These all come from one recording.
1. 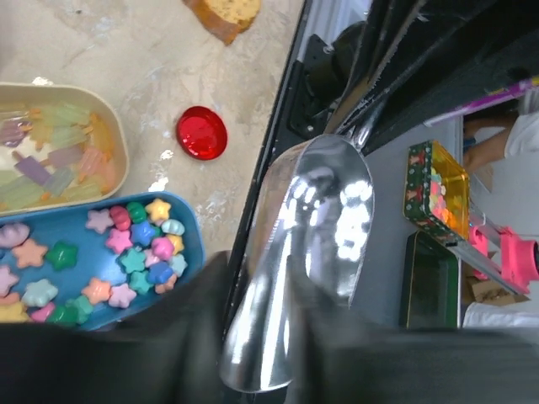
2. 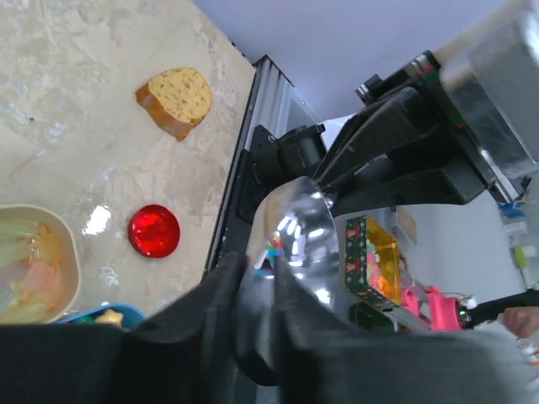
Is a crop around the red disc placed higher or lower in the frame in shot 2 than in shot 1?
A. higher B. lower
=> B
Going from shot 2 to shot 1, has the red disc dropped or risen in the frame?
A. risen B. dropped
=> A
